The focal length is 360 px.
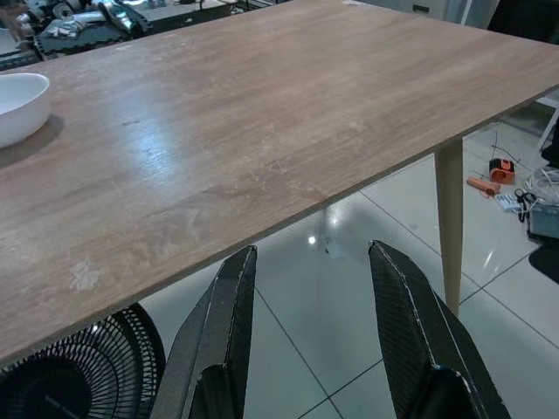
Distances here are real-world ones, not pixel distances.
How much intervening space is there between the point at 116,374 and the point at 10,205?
1.171ft

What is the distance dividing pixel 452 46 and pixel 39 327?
598 millimetres

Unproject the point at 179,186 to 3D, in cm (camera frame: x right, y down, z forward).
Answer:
(-9.7, -2.0, 33.2)

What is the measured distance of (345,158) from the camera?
33.9cm

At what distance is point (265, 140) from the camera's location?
378 mm

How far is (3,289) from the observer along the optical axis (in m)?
0.258

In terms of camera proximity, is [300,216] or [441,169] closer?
[300,216]

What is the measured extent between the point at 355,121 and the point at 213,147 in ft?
0.513

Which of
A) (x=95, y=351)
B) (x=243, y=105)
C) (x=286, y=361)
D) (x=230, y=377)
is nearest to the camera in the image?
(x=230, y=377)

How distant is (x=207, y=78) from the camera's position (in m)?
0.521

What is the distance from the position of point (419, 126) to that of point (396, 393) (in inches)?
13.32

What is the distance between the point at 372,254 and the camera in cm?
10.6

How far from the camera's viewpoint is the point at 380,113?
0.397 metres

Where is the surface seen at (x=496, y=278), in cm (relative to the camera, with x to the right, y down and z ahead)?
(62.2, 20.5, 102.6)

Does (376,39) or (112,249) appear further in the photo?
(376,39)

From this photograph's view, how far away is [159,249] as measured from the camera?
27.3 centimetres

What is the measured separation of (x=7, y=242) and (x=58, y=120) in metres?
0.235

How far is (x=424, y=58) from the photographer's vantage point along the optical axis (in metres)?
0.504

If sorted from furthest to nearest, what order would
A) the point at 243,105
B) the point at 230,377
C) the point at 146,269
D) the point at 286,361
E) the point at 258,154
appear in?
1. the point at 286,361
2. the point at 243,105
3. the point at 258,154
4. the point at 146,269
5. the point at 230,377

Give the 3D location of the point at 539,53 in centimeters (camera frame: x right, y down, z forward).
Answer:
(34.4, -20.7, 47.4)

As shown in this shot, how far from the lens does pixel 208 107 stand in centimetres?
45.2

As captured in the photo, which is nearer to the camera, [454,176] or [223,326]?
[223,326]

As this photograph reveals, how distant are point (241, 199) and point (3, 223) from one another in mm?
217
